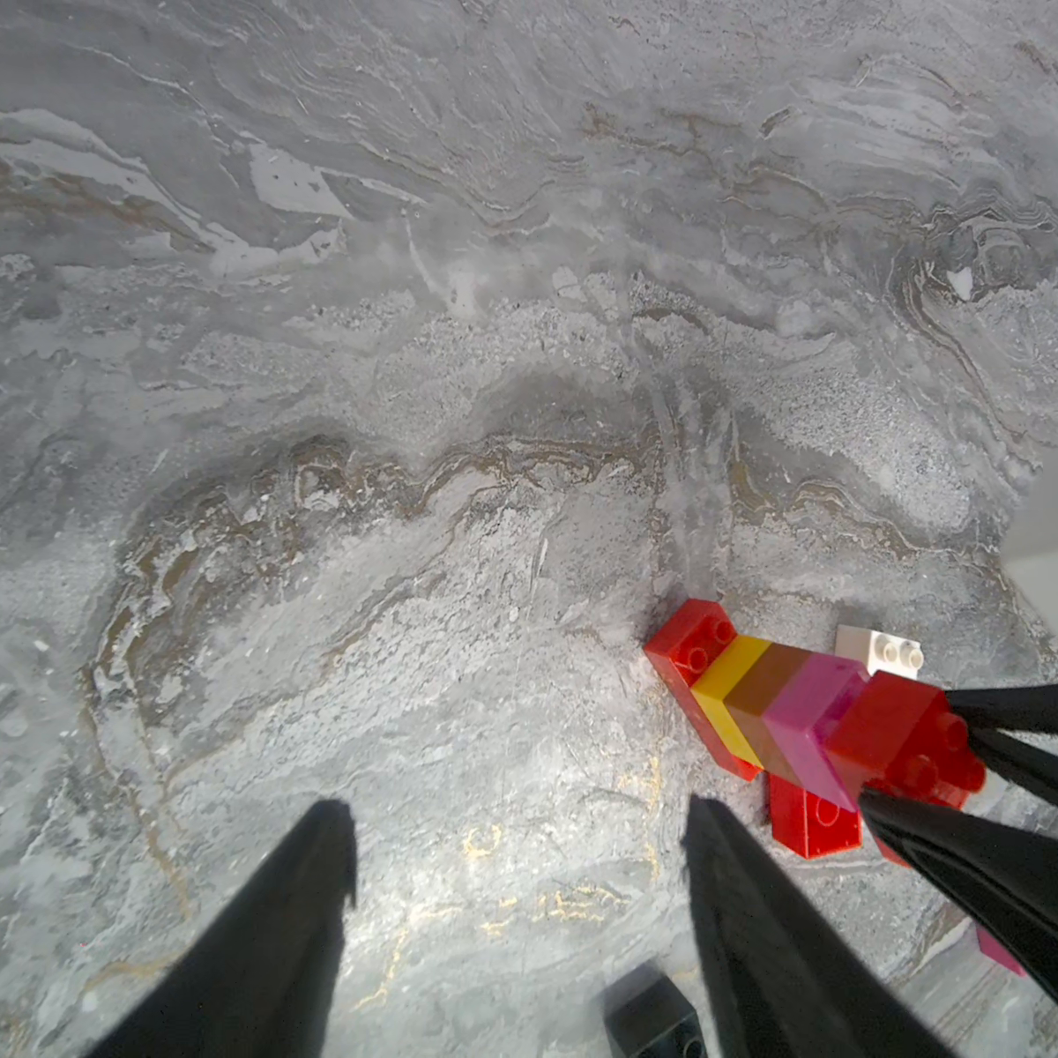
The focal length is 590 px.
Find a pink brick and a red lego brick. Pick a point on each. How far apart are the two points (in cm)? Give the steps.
Pink brick: pixel (826, 685), depth ≈ 20.2 cm
Red lego brick: pixel (814, 828), depth ≈ 24.8 cm
Offset in the image plane ≈ 7.2 cm
Depth offset = 24.8 - 20.2 = 4.6 cm
Straight-line distance = sqrt(offset in the image plane^2 + depth offset^2) = sqrt(7.2^2 + 4.6^2) = 8.5 cm
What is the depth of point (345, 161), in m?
0.22
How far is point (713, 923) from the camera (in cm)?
9.0
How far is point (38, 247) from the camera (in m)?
0.18
